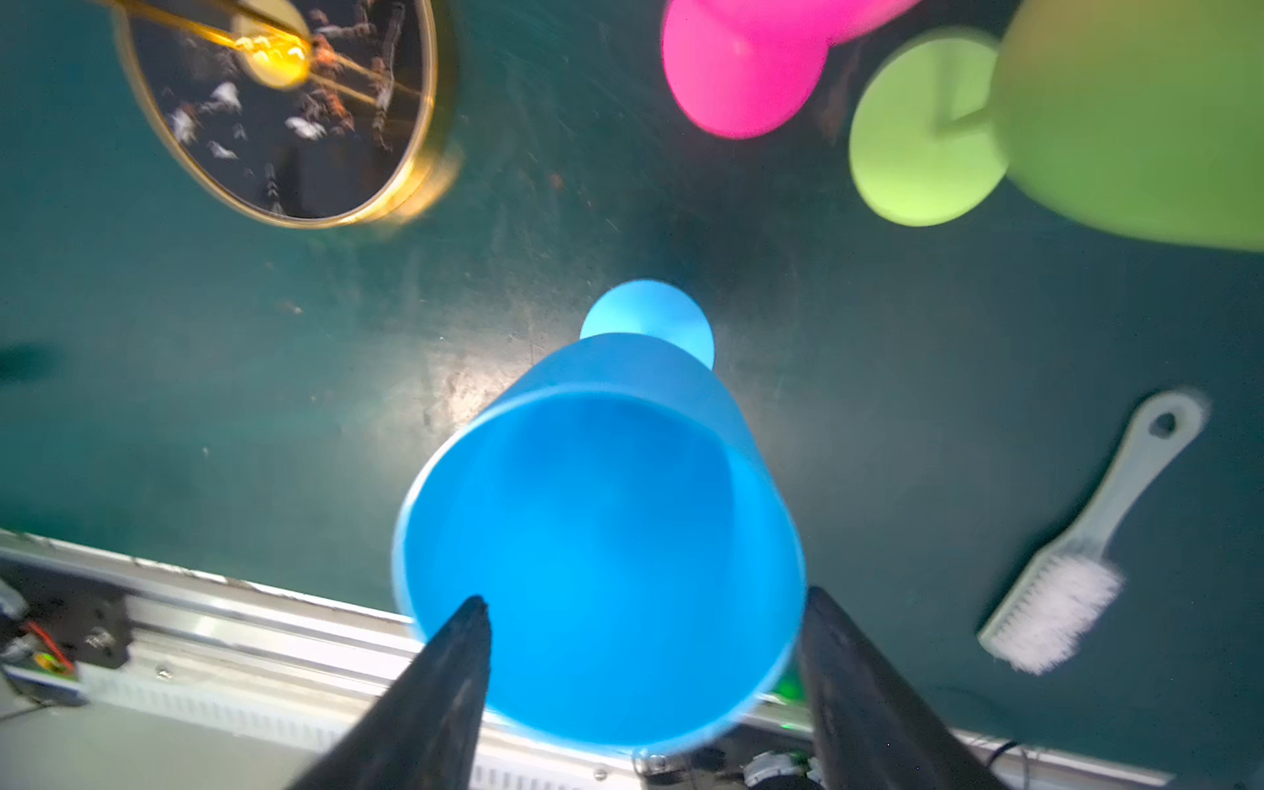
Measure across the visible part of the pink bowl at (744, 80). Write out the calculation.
Actual size ≈ 7.1 cm
Opposite edges: (662, 53), (807, 98)
Size in pixels = √((807 - 662)² + (98 - 53)²) = 152 px
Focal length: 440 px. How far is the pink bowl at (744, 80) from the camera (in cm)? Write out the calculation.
Depth = focal length · actual size / size in pixels = 440 · 7.1 / 152 = 20.6 cm
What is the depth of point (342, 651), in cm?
33.5
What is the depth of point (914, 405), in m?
0.242
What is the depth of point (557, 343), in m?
0.254
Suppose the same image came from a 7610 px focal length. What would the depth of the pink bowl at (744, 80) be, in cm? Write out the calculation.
Depth = focal length · actual size / size in pixels = 7610 · 7.1 / 152 = 355.5 cm
